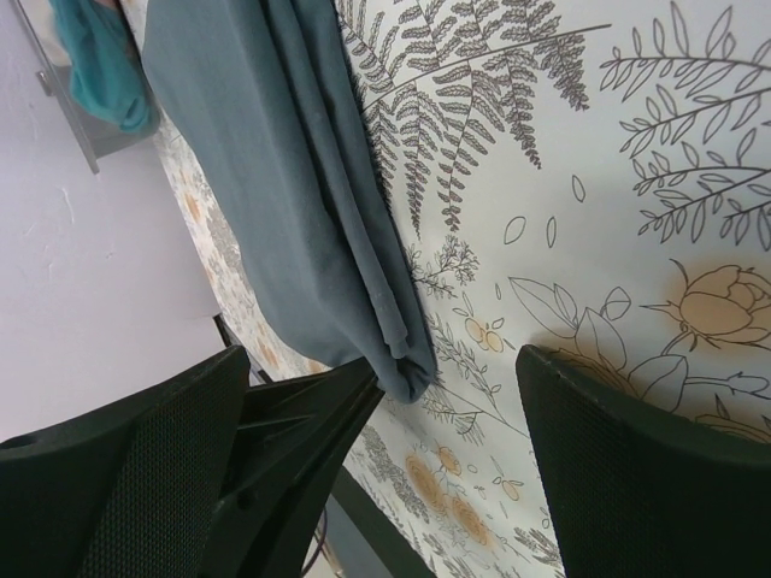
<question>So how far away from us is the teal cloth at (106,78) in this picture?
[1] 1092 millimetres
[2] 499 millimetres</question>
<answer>2</answer>
